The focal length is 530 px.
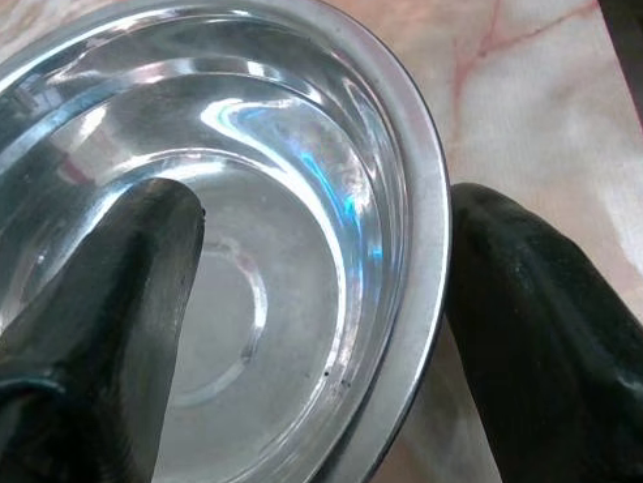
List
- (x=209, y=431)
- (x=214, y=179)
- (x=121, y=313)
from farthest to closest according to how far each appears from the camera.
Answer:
(x=214, y=179), (x=209, y=431), (x=121, y=313)

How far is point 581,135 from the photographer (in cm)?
12.5

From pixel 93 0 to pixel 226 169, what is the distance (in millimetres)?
148

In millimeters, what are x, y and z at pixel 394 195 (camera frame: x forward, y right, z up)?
(91, 12, 8)

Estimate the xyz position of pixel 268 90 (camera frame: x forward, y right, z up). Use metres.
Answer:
(0.132, -0.014, 0.037)

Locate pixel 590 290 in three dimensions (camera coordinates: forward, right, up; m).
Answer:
(0.064, 0.032, -0.006)

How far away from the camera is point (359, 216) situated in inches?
4.65

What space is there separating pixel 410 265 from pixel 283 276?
58 mm

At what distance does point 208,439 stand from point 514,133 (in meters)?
0.101

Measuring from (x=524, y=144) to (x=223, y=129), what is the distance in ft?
0.253

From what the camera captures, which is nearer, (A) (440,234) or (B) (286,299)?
(A) (440,234)

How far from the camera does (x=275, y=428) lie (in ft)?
0.368

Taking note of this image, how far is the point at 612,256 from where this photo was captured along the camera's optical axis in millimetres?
109

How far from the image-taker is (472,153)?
0.428 ft

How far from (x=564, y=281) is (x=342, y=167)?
0.219 ft

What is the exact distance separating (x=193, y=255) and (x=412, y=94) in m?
0.049

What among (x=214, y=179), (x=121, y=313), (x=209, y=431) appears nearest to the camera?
(x=121, y=313)

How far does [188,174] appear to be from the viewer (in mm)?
151

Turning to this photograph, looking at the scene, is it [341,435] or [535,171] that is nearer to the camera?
[341,435]

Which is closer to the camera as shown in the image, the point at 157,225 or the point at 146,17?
the point at 157,225

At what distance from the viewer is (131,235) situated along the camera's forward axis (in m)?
0.070

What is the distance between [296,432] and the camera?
0.110 meters

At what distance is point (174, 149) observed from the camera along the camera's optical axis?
6.02 inches
